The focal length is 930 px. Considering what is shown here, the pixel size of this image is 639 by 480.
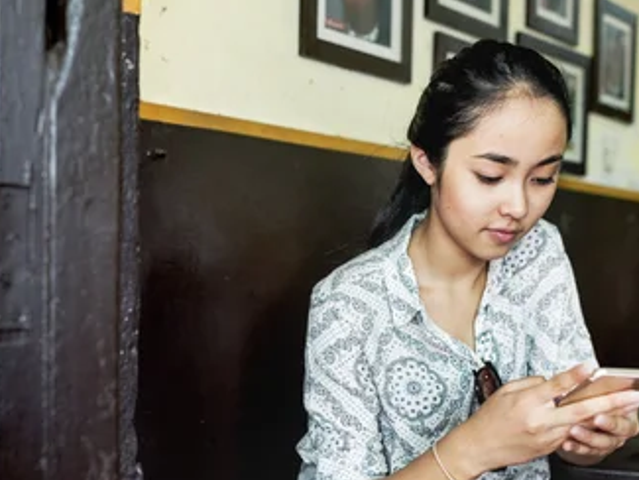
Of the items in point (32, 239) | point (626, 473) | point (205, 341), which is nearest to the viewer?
point (32, 239)

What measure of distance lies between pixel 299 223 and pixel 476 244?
66 cm

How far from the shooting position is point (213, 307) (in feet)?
6.43

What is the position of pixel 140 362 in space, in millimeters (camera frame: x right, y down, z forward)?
(-349, 240, 1795)

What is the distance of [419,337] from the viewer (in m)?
1.58

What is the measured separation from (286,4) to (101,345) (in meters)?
1.40

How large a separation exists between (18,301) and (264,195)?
4.04 ft

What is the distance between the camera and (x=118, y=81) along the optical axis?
38.6 inches

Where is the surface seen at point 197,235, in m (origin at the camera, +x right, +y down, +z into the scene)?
(-0.25, -0.01, 1.92)

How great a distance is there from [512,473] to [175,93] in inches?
38.4

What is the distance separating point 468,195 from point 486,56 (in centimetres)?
25

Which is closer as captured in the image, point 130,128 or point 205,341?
point 130,128

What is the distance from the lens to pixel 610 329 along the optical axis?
3.69 m

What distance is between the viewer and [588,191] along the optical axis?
11.6 feet

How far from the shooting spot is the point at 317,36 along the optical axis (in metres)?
2.25

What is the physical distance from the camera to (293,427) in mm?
2162

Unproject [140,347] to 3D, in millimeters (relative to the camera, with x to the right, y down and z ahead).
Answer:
(-349, 209, 1798)

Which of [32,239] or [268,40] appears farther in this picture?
[268,40]

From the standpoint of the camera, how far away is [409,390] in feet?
5.11

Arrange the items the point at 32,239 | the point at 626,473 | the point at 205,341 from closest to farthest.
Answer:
the point at 32,239, the point at 626,473, the point at 205,341

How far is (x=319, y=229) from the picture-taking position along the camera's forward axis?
7.38 ft

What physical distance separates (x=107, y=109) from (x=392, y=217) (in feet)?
3.08
